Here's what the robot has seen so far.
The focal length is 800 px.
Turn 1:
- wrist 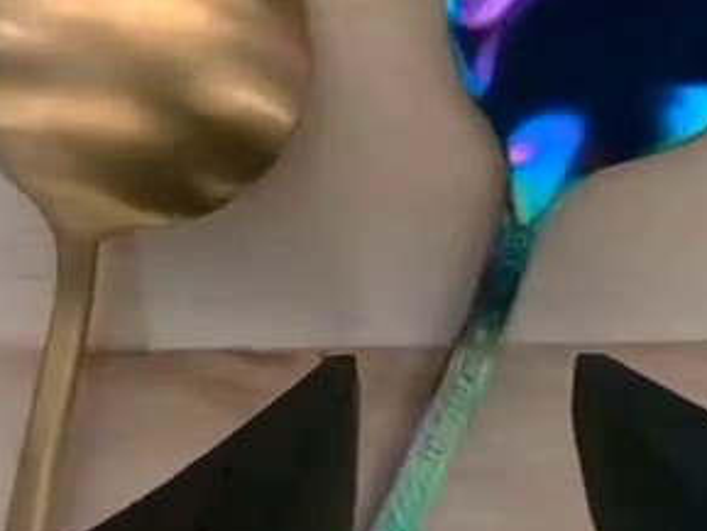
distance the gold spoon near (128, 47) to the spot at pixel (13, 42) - 0.5 inches.
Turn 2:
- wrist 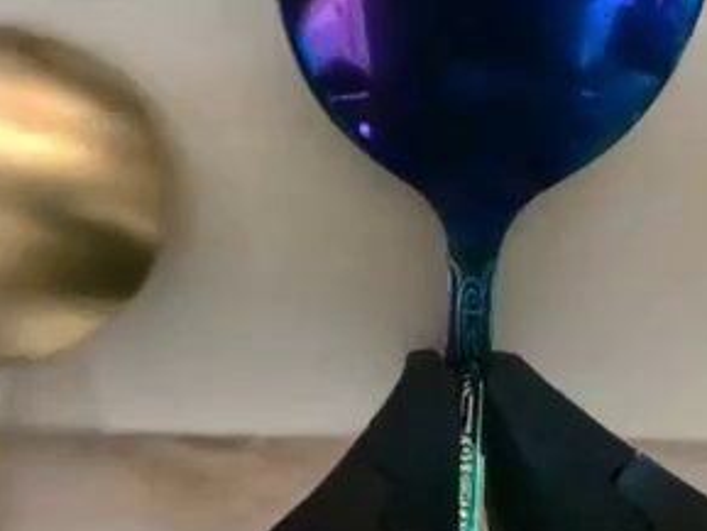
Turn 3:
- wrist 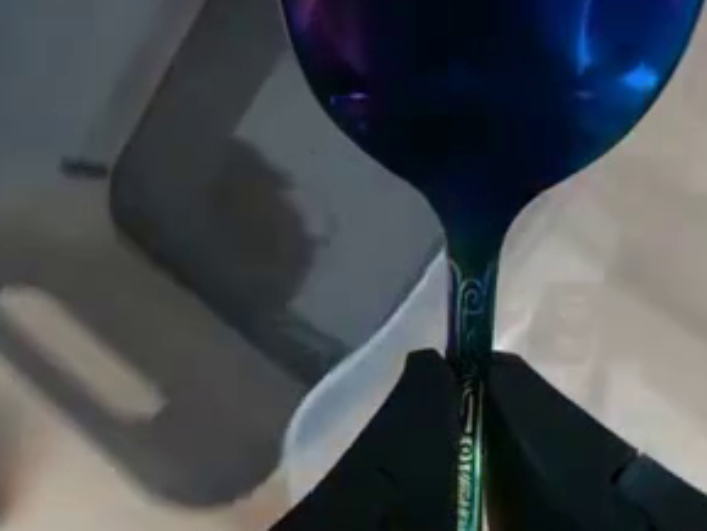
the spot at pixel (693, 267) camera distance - 8.6 inches.
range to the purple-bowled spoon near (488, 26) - 3.3 inches.
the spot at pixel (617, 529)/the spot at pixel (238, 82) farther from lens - The spot at pixel (238, 82).
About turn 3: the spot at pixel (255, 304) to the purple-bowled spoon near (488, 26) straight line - 7.8 inches.
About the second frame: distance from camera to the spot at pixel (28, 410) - 4.8 inches.
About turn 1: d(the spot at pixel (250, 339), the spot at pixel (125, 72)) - 1.7 inches.
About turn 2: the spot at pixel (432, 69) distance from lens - 3.3 inches.
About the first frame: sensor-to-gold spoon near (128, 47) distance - 3.6 inches.
